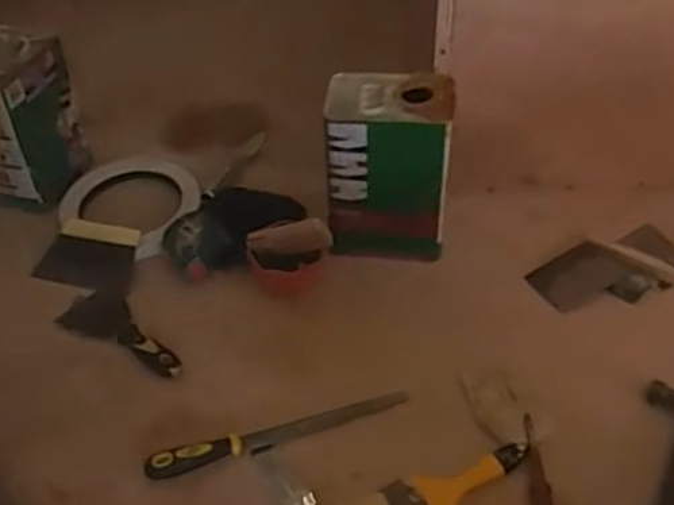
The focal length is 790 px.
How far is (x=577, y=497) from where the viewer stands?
81.2cm

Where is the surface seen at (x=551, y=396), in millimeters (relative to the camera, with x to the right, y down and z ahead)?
(241, 162, 898)

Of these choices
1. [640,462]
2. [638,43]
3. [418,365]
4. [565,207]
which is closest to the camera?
[640,462]

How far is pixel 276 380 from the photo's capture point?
0.941 metres

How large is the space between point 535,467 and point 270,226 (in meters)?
0.448

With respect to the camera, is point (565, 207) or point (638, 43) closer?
point (638, 43)

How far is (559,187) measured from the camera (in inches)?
45.92

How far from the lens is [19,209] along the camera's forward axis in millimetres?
1203

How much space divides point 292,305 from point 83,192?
398mm

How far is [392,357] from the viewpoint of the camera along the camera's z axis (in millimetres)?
948

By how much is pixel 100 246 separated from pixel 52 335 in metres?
0.145

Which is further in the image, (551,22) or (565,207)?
(565,207)

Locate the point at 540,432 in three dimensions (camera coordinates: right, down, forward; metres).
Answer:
(0.222, 0.196, 0.870)

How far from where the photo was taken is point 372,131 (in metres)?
0.963

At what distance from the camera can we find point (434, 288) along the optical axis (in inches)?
40.44

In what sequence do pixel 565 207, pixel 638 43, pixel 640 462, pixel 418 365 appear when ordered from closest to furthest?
pixel 640 462, pixel 418 365, pixel 638 43, pixel 565 207

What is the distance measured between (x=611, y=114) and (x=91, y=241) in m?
0.748

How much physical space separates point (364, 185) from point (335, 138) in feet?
0.266

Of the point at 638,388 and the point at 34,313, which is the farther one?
the point at 34,313

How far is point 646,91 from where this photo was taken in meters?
1.075

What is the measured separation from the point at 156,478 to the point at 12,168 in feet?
1.793

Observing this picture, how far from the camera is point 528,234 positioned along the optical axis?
3.656 feet

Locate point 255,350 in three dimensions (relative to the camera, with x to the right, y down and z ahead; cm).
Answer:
(-10.1, 12.3, 98.1)
